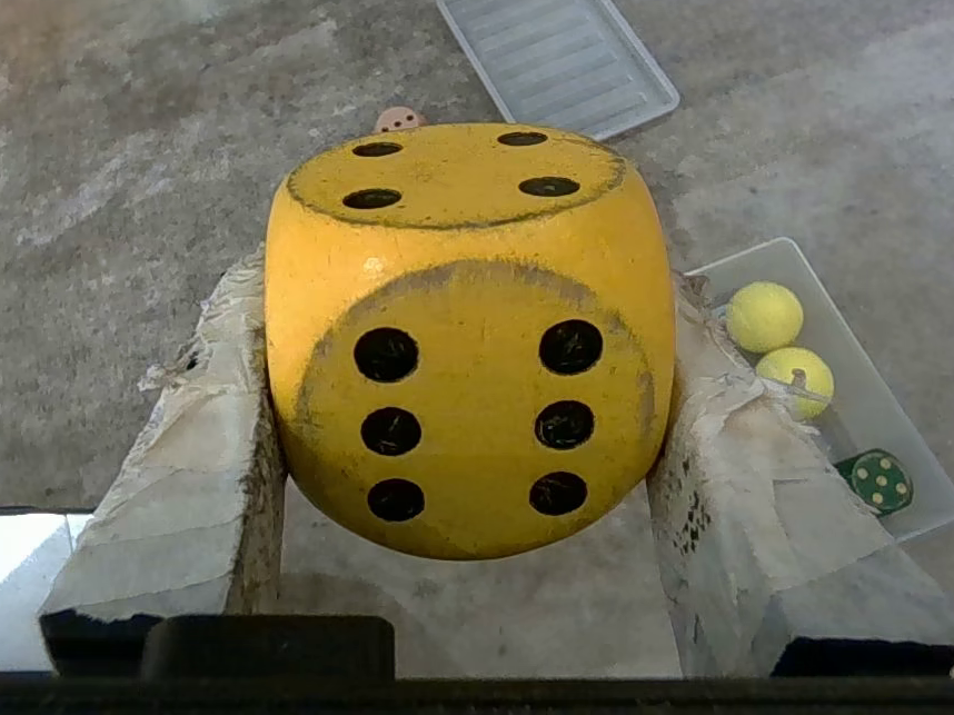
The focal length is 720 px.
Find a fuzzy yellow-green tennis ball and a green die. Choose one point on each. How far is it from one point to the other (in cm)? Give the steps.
Fuzzy yellow-green tennis ball: at (763, 313), depth ≈ 65.3 cm
Green die: at (876, 474), depth ≈ 59.9 cm
Offset across the image ≈ 15.3 cm
Depth offset = 65.3 - 59.9 = 5.4 cm
Total distance = √(offset across the image² + depth offset²) = √(15.3² + 5.4²) = 16.2 cm
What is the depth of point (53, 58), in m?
0.916
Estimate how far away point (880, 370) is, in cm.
67.9
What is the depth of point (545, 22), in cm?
85.7
